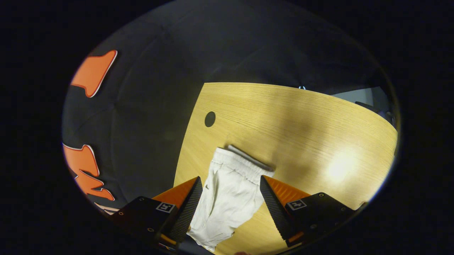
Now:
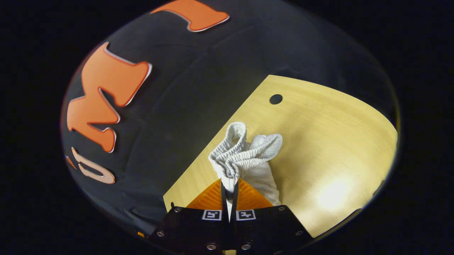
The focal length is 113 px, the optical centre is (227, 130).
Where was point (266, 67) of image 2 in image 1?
[196, 77]
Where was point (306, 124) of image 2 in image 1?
[248, 145]
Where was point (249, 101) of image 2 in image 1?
[190, 124]
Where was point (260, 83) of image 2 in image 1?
[196, 98]
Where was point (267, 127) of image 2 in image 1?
[211, 155]
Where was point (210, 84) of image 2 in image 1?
[143, 125]
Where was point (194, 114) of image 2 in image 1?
[146, 157]
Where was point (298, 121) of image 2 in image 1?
[238, 143]
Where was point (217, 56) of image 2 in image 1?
[135, 94]
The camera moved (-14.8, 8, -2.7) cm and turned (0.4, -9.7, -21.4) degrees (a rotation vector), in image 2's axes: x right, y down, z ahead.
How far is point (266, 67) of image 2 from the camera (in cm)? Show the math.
Match in image 1: (196, 77)
Lens distortion: too large to triangulate
Estimated depth: about 45.2 cm
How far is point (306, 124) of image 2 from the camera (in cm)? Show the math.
Match in image 1: (248, 145)
Lens distortion: too large to triangulate
Estimated depth: about 25.9 cm
